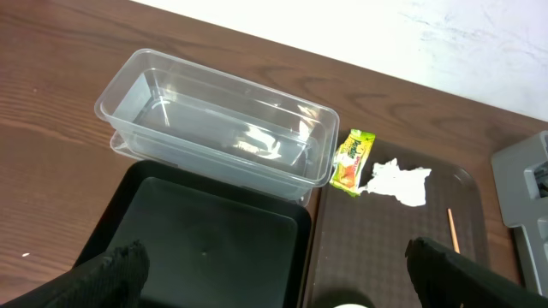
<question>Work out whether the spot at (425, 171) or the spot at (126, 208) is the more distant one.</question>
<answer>spot at (425, 171)</answer>
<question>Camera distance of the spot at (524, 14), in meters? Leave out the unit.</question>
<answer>0.481</answer>
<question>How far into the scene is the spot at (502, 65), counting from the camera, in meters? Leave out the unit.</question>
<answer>0.569</answer>
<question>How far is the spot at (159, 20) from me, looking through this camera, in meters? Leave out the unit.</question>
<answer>0.585</answer>
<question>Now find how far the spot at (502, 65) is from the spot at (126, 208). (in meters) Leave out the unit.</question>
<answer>0.748</answer>
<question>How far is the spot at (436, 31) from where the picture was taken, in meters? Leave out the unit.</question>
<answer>0.533</answer>
